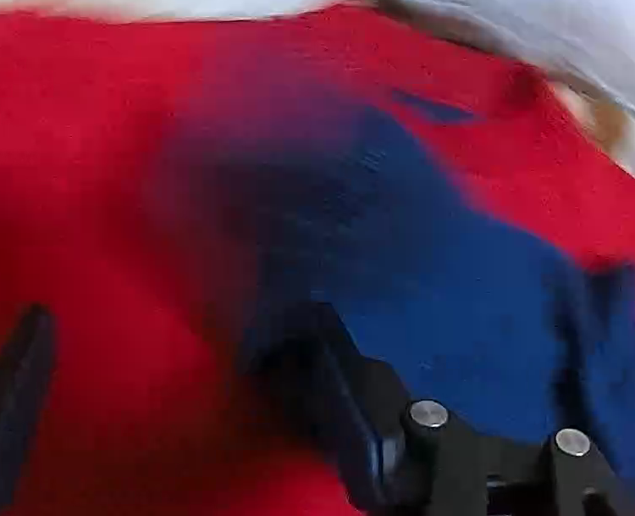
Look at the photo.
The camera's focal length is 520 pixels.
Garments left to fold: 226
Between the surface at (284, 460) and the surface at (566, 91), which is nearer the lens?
The surface at (284, 460) is closer to the camera.
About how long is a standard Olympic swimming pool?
A standard Olympic swimming pool is about 50 metres long.
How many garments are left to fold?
226 garments
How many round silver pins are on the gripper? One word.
Two
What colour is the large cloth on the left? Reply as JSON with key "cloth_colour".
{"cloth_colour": "red"}
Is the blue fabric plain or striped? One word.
Plain
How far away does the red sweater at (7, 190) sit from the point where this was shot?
12.1 cm or so.
